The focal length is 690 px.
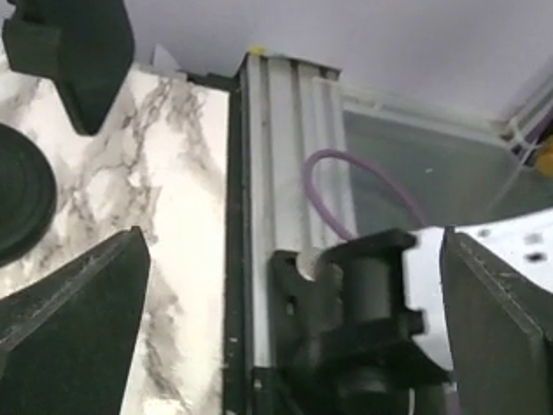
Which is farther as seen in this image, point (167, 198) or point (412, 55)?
point (412, 55)

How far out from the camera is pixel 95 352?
0.123 metres

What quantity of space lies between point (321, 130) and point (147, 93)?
0.153 meters

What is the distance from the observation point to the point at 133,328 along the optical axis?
14.9cm

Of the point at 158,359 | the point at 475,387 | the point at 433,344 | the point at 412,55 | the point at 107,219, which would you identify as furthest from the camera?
the point at 412,55

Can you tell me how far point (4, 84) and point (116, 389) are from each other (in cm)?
43.1

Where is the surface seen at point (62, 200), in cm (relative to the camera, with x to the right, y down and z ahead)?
(-14.6, -0.5, 48.1)

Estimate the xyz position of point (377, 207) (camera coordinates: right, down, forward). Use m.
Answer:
(0.087, 0.000, 0.584)

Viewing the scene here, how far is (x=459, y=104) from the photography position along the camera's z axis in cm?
68.6

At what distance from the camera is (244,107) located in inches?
23.69

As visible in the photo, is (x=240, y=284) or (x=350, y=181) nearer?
(x=240, y=284)

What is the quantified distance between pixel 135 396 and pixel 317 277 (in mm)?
139

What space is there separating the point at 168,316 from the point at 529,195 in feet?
1.272

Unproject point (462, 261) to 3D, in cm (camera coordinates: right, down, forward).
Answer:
(3.5, 1.0, 12.9)

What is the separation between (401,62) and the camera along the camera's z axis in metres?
0.638

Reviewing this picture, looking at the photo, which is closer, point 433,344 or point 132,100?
point 433,344

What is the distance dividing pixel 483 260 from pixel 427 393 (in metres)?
0.398

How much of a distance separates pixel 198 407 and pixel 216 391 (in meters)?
0.016

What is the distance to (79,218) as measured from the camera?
47.9 cm

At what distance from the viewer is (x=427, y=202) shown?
0.609 m

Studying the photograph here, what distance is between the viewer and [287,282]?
1.650ft

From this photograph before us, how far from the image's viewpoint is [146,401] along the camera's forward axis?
0.431m

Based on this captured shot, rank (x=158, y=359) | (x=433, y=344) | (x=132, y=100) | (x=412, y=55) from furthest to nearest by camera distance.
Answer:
(x=412, y=55) > (x=132, y=100) > (x=158, y=359) > (x=433, y=344)
